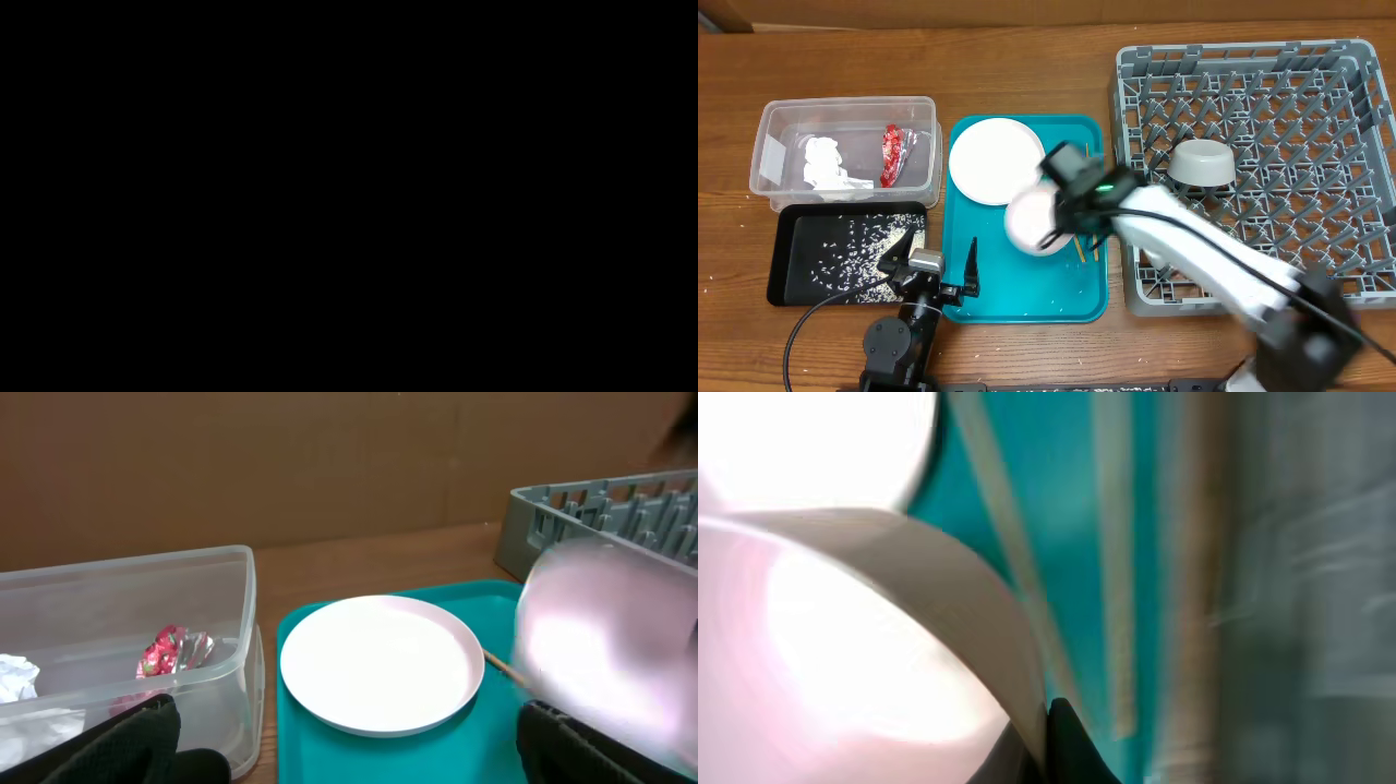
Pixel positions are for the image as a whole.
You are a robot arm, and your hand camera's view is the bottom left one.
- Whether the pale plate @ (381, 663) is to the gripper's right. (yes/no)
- yes
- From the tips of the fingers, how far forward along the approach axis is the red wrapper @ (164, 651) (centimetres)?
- around 19.9 centimetres
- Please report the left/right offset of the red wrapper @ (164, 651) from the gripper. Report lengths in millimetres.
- 173 millimetres left
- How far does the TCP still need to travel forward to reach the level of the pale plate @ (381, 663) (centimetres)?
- around 20.3 centimetres
